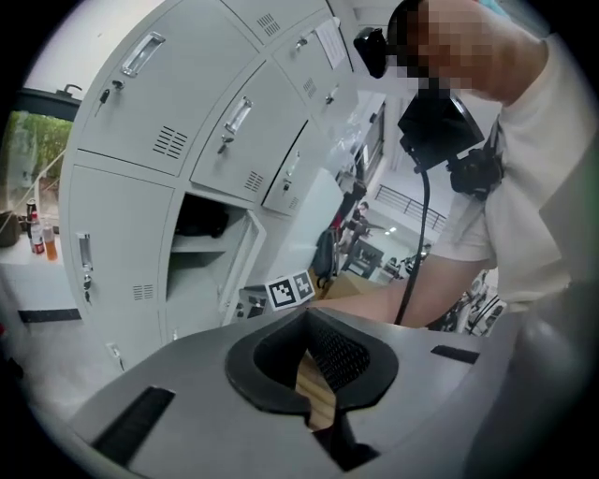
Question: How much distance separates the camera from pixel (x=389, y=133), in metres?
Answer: 3.722 m.

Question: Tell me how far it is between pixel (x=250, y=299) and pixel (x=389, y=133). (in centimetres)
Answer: 592.7 cm.

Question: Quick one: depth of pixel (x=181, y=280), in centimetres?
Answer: 51.7 cm.

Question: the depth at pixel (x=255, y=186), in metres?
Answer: 0.496 m.

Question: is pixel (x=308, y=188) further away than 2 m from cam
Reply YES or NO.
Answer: NO.

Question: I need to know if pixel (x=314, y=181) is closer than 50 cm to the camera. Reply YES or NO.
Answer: NO.

